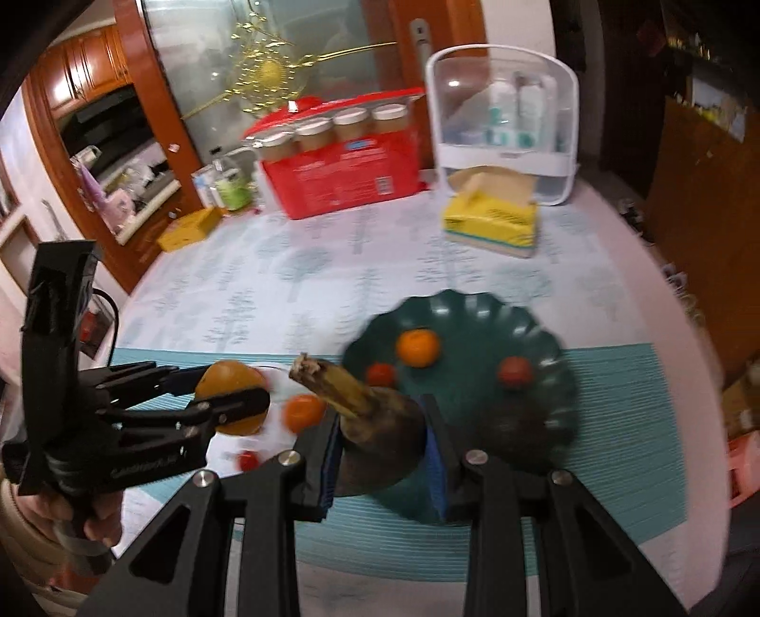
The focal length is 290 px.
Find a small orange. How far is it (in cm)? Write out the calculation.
Location: (418, 348)
Edges: (395, 348), (440, 348)
Apparent size = 440 - 395 = 45 px
Physical size ≈ 4.3 cm
Distance from the camera = focal length × physical size / apparent size = 290 × 4.3 / 45 = 27.7 cm
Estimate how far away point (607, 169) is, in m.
1.955
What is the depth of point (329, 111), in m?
0.387
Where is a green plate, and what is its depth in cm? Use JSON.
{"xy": [481, 331], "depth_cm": 29.8}
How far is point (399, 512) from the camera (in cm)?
19.2
